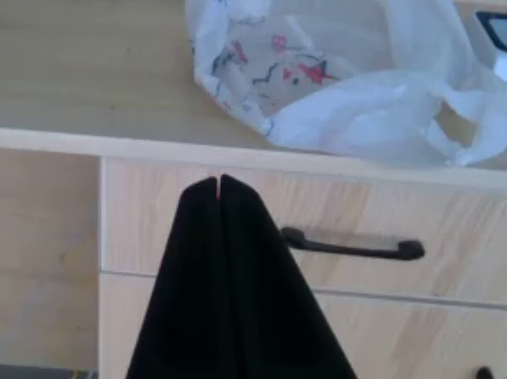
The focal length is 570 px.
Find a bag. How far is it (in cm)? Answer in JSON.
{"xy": [336, 25], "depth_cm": 63.2}
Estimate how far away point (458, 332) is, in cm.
58.3
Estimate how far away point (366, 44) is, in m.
0.60
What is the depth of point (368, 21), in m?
0.61
